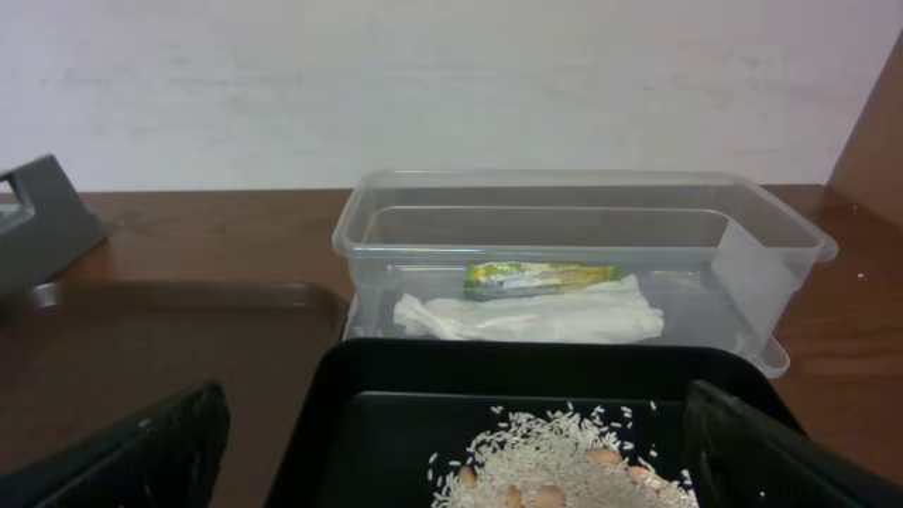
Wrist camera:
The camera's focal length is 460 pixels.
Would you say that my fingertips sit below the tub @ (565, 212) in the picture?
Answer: Yes
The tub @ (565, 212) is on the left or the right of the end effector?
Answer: Right
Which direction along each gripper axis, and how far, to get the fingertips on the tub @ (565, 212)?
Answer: 10.0 cm to the right, 6.2 cm down, 30.4 cm forward
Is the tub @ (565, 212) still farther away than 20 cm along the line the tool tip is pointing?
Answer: Yes
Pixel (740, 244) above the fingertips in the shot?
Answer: Yes
